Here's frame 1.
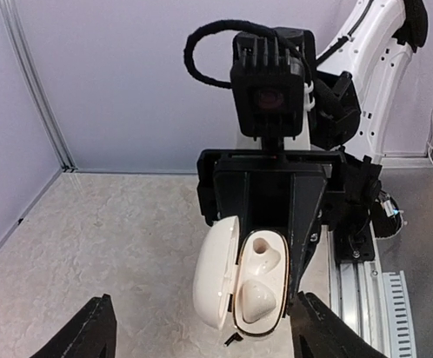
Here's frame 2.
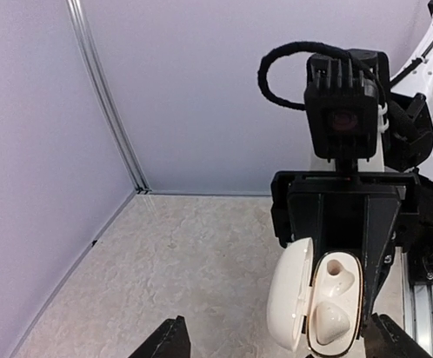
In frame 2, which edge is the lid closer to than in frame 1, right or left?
right
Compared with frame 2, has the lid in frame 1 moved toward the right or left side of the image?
left
